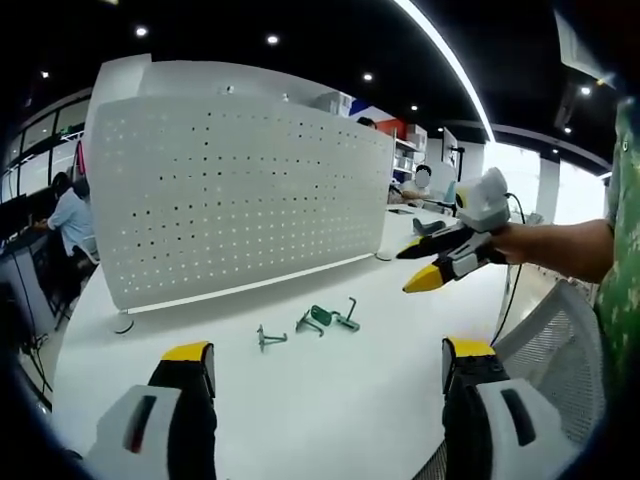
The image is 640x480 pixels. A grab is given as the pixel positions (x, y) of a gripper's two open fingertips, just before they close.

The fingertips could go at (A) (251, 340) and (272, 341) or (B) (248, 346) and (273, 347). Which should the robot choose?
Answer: A

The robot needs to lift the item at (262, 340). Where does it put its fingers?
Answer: [[244, 335], [281, 336]]

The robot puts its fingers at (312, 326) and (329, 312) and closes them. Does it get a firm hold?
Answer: Yes

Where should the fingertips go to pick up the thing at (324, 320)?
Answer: [[302, 310], [341, 326]]

